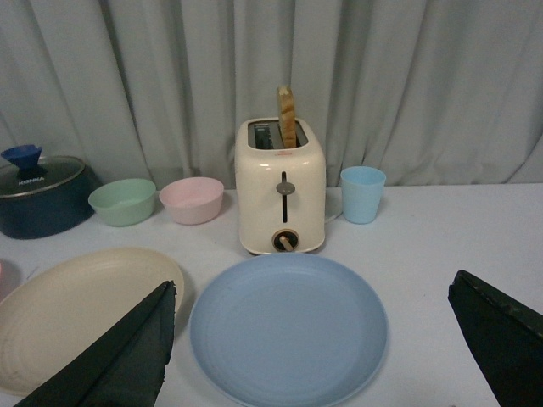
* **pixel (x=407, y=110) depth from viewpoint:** 61.2cm
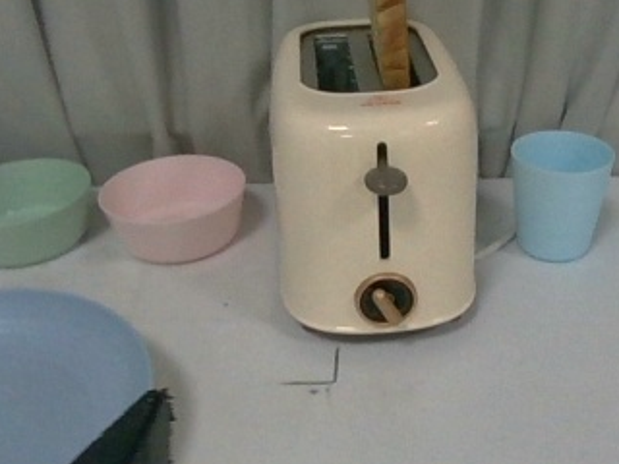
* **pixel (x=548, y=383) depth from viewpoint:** 46.1cm
